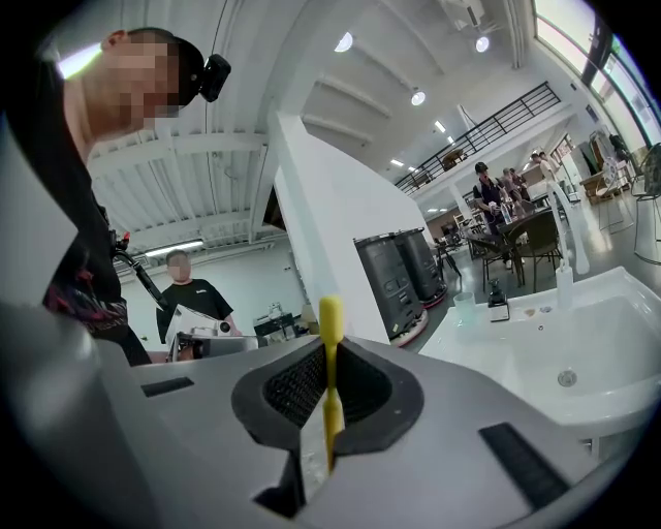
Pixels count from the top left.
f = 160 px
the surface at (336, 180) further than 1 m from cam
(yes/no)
Yes.
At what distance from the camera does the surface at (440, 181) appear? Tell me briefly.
4.61 m.
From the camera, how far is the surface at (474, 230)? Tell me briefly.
It's roughly 2.55 m from the lens.
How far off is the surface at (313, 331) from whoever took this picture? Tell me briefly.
Looks like 2.11 m.
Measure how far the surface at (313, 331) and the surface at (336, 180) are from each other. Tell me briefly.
Looks like 2.37 m.
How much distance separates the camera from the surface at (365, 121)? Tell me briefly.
The camera is 4.83 m from the surface at (365, 121).
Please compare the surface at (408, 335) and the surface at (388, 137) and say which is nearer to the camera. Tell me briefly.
That would be the surface at (408, 335).
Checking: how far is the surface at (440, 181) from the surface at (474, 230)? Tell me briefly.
Roughly 3.17 m.
